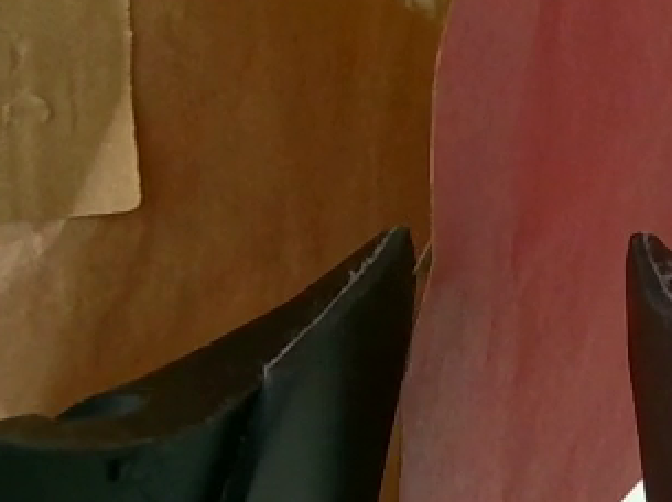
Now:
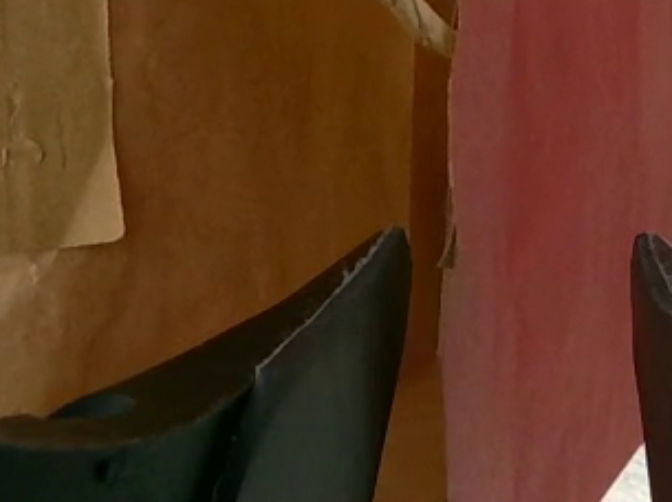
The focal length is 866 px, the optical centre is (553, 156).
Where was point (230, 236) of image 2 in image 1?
[260, 204]
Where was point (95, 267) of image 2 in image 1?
[109, 238]
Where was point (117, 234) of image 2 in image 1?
[134, 203]
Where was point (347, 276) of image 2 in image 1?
on the gripper
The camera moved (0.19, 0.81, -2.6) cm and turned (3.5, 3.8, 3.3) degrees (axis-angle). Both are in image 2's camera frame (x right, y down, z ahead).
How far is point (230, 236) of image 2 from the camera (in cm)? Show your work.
Same point in image 1: (260, 204)
Lens distortion: small
Without the rotation = (260, 204) rotated by (-3.5, -3.8, -3.3) degrees = (197, 278)
Disparity in y = 278 - 236 = 42 px
Pixels from centre = 278 - 156 = 122 px
Depth = (focal length * move down - pixels from centre * move ahead) / disparity = (866 * 0.81 - 122 * (-2.6)) / 42 = (701.46 - (-317.2)) / 42 = 1018.66 / 42 = 24.3 cm
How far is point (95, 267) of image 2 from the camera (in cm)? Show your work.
Same point in image 1: (109, 238)
Lens distortion: small
Without the rotation = (109, 238) rotated by (-3.5, -3.8, -3.3) degrees = (37, 324)
Disparity in x = 37 - 95 = -58 px
Pixels from centre = 37 - 553 = -516 px
Depth = (focal length * move right - pixels from centre * move ahead) / disparity = (866 * 0.19 - (-516) * (-2.6)) / (-58) = (164.54 - 1341.6) / (-58) = -1177.06 / (-58) = 20.3 cm
